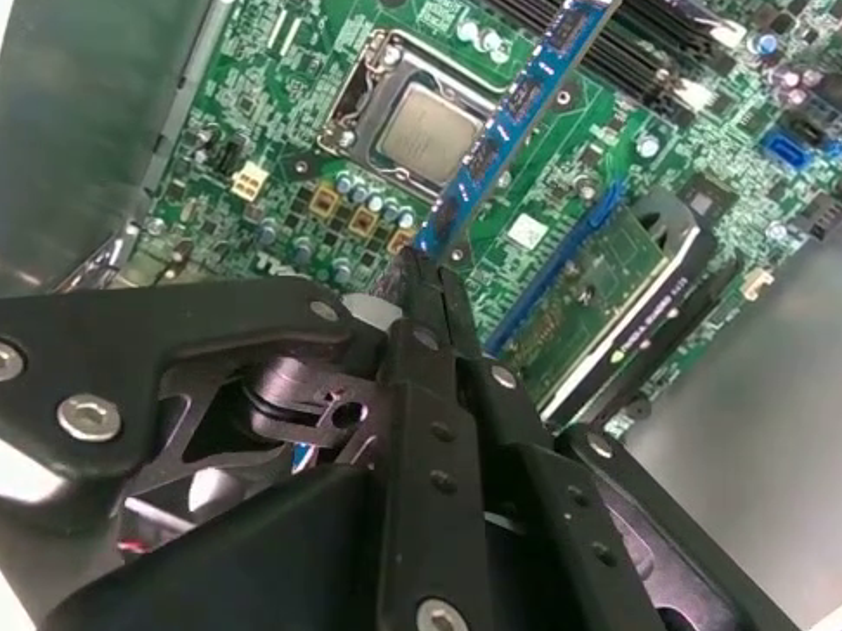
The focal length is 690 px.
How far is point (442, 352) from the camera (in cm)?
13.1
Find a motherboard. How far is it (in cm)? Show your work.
Pixel: (704, 146)
Endpoints: (221, 33), (832, 233)
Span in pixels = √((832 − 221)² + (233 − 33)²) = 643 px
True span ≈ 25.0 cm
Distance = focal length × true span / span in pixels = 690 × 25.0 / 643 = 26.8 cm
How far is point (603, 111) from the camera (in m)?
0.261
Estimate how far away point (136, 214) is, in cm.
30.3
